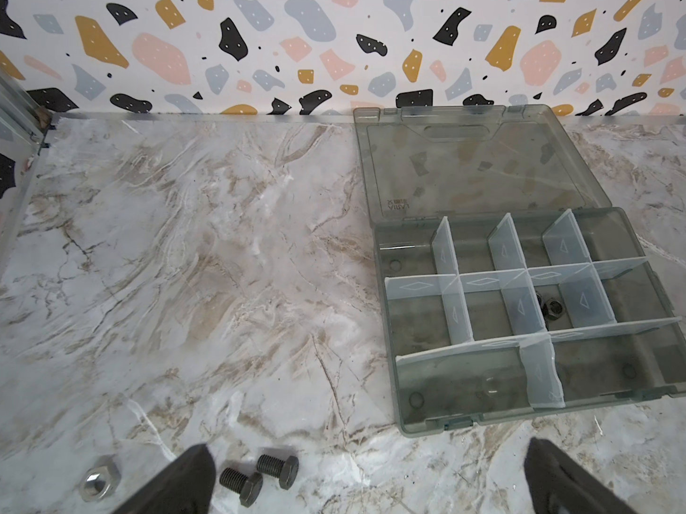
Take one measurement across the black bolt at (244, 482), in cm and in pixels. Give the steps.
Real size: about 3.4 cm
Edges: (229, 468), (257, 495)
Apparent size = sqrt((257 - 229)^2 + (495 - 468)^2) = 39 px
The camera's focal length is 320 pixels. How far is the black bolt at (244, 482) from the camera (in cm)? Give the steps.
Distance from the camera = focal length * real size / apparent size = 320 * 3.4 / 39 = 27.9 cm
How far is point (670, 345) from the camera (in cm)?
32.5
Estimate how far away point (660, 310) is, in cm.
33.5
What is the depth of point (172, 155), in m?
0.41
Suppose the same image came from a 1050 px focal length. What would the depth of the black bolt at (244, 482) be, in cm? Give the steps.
Distance from the camera = focal length * real size / apparent size = 1050 * 3.4 / 39 = 91.5 cm
